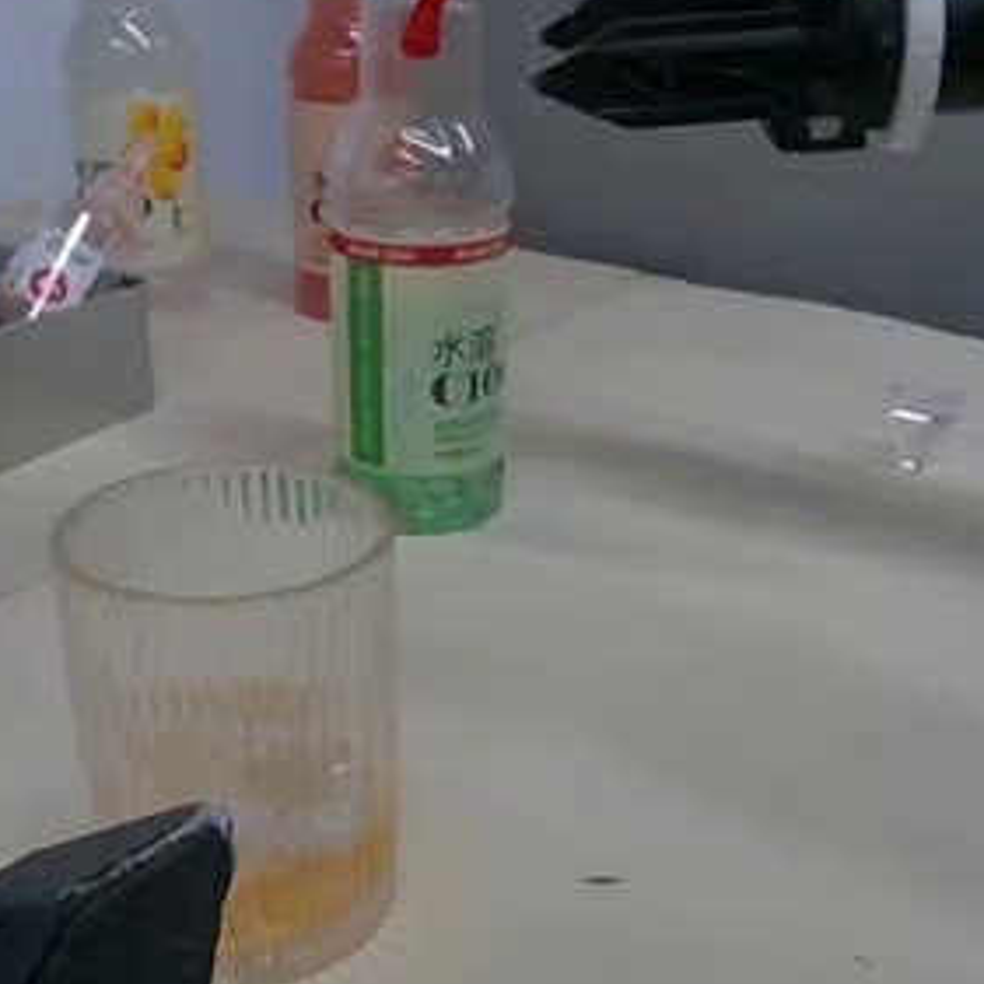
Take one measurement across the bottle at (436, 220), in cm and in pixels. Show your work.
Physical size ≈ 6.1 cm
Endpoints: (326, 217), (508, 223)
Size in the image = √((508 − 326)² + (223 − 217)²) = 182 px
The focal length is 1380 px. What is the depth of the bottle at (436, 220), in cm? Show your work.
Depth = focal length × physical size / size in the image = 1380 × 6.1 / 182 = 46.3 cm
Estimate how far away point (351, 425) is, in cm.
48.3
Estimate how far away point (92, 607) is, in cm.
25.8
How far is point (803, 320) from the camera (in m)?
0.746
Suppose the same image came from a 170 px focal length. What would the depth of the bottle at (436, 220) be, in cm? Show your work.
Depth = focal length × physical size / size in the image = 170 × 6.1 / 182 = 5.7 cm
